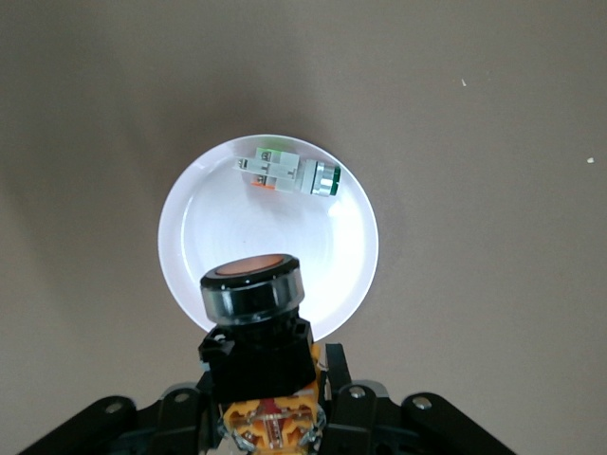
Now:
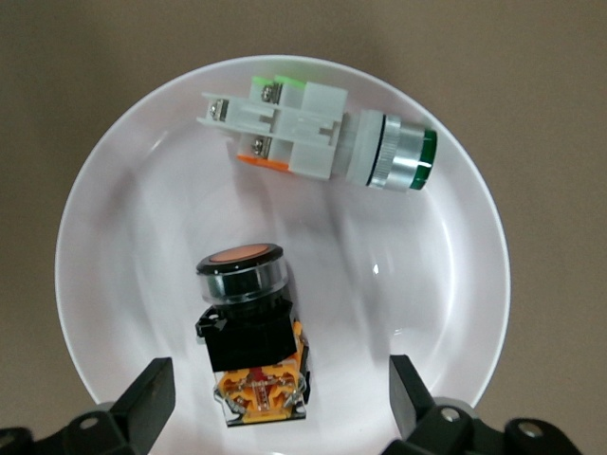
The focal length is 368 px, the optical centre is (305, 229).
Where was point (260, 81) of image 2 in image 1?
[260, 149]
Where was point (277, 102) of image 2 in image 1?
[268, 160]
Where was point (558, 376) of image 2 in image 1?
[409, 282]
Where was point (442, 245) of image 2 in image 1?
[350, 220]
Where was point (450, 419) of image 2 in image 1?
on the gripper
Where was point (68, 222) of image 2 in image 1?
[164, 217]
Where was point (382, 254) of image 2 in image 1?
[321, 226]
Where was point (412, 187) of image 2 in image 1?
[330, 194]
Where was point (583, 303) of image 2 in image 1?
[419, 245]
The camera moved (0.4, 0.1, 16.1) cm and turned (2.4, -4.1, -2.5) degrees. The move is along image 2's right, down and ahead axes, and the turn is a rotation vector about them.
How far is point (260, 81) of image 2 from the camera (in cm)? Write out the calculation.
In image 1: (260, 149)
Lens distortion: small
With the camera's turn undone = (260, 149) rotated by (-2.4, 4.1, 2.5) degrees = (290, 164)
Parallax in y = 164 − 81 = 83 px
Pixels from centre = 164 − 229 = -65 px
Depth = (focal length × move down − pixels from centre × move ahead) ÷ parallax = (368 × 0.1 − (-65) × 16.1) ÷ 83 = (36.8 − (-1046.5)) ÷ 83 = 1083.3 ÷ 83 = 13.1 cm
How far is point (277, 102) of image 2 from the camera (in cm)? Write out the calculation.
In image 1: (268, 160)
Lens distortion: small
With the camera's turn undone = (268, 160) rotated by (-2.4, 4.1, 2.5) degrees = (297, 175)
Parallax in y = 175 − 102 = 73 px
Pixels from centre = 175 − 229 = -54 px
Depth = (focal length × move down − pixels from centre × move ahead) ÷ parallax = (368 × 0.1 − (-54) × 16.1) ÷ 73 = (36.8 − (-869.4)) ÷ 73 = 906.2 ÷ 73 = 12.4 cm
